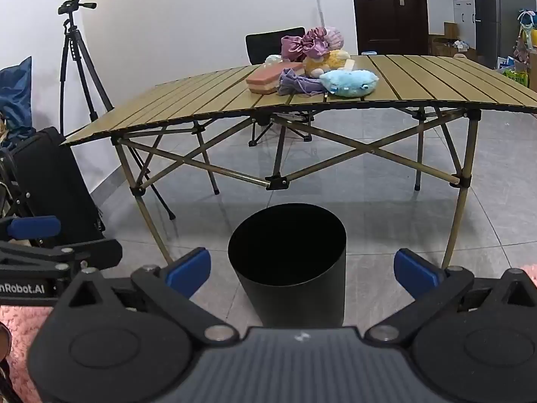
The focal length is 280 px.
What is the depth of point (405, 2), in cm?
331.6
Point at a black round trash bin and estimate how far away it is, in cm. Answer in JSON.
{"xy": [286, 251], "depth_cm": 63.2}
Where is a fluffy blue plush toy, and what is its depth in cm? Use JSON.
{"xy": [339, 82], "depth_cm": 40.5}
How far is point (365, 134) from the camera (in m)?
1.471
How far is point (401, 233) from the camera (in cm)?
83.6
